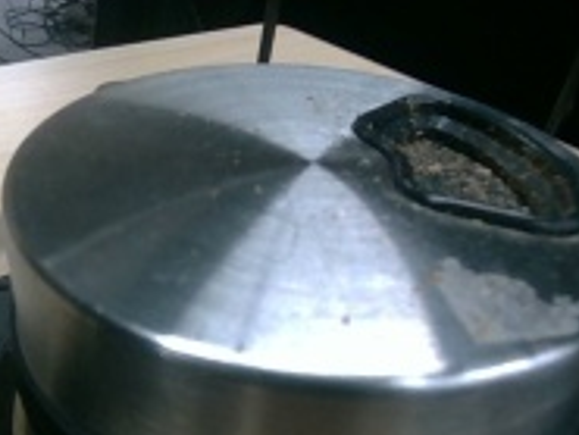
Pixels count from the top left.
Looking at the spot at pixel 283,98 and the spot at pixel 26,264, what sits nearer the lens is the spot at pixel 26,264.
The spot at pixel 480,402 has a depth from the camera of 0.05 meters.
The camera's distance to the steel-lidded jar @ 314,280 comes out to 0.06 meters.
